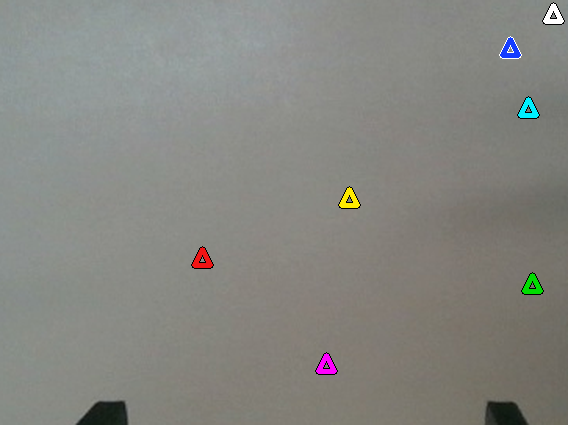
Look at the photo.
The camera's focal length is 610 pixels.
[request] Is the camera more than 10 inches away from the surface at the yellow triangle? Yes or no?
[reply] Yes
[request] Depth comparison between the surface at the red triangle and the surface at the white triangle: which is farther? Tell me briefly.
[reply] The surface at the red triangle, by depth.
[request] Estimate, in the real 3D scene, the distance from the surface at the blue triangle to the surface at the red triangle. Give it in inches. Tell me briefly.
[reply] roughly 14.8 inches
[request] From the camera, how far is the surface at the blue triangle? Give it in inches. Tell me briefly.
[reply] It's about 21.7 inches away.
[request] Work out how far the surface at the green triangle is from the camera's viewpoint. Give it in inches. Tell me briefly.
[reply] Somewhere near 23.4 inches.
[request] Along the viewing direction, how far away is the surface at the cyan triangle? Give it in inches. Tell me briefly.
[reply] Its depth is about 22.0 inches.
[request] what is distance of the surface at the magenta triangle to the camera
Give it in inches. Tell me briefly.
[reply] Close to 25.8 inches.
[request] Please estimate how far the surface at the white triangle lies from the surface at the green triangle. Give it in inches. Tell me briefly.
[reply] Looks like 10.4 inches.
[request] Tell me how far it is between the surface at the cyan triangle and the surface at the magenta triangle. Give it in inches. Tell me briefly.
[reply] I get 13.3 inches.
